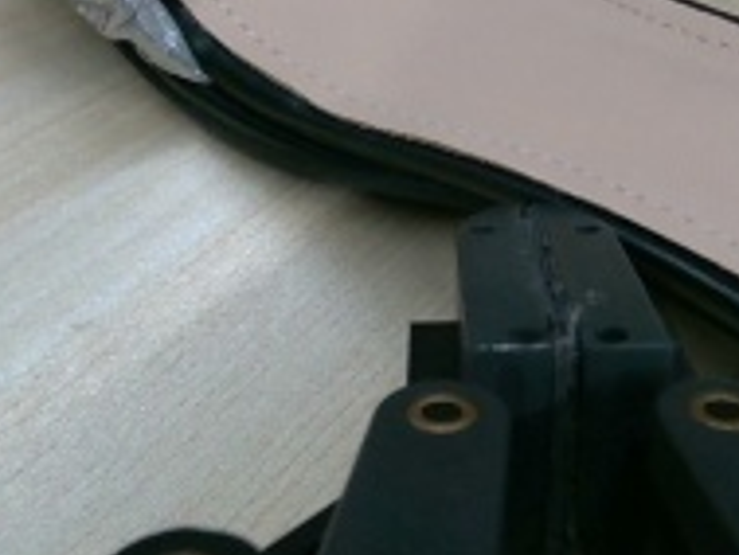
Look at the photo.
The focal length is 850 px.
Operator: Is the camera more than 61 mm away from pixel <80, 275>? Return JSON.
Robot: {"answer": true}
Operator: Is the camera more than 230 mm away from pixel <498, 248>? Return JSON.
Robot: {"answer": false}
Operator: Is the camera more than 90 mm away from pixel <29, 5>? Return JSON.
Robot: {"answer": true}
